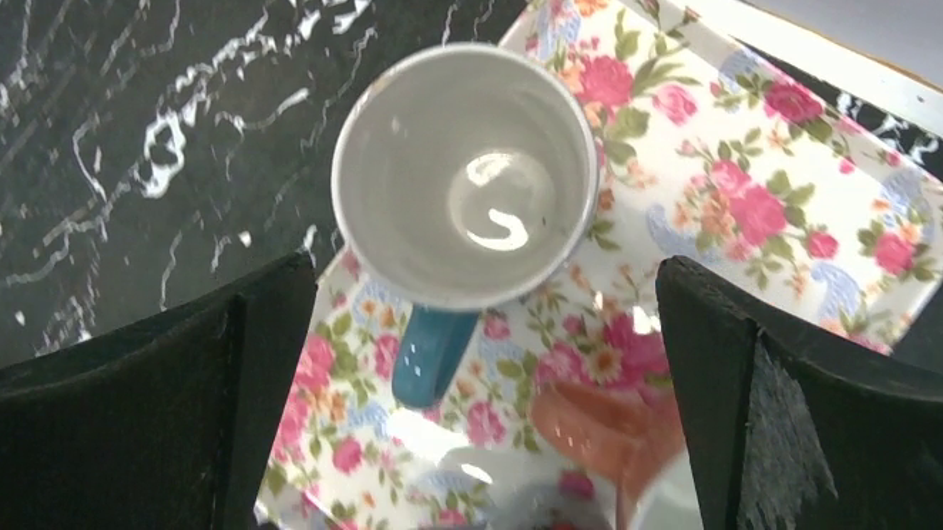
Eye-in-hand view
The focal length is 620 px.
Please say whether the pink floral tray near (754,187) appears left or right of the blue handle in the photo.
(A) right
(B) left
A
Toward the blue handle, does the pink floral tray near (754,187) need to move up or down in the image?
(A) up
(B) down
B
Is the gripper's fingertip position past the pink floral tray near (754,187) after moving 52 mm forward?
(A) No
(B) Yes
A
